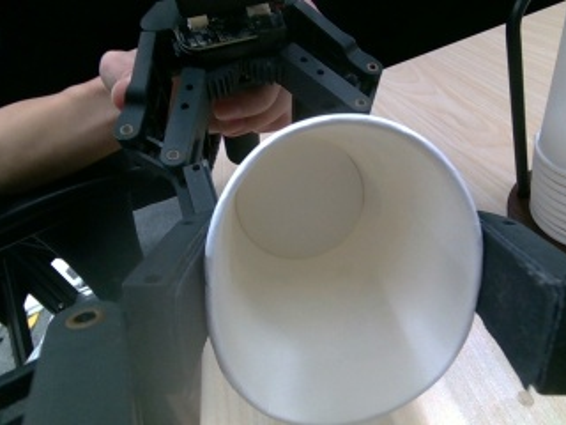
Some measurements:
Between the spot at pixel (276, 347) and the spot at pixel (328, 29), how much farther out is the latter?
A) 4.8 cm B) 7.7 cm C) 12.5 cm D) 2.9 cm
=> B
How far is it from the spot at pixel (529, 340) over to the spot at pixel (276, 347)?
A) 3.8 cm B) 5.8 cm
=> B
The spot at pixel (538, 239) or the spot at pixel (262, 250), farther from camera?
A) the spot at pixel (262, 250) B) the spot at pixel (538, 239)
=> A
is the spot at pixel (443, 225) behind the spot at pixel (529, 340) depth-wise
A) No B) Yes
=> B
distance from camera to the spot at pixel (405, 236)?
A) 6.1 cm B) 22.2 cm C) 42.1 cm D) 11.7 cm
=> D
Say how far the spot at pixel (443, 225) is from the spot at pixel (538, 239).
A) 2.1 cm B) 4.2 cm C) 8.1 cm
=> A
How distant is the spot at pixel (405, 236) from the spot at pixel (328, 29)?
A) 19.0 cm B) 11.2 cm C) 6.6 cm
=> B
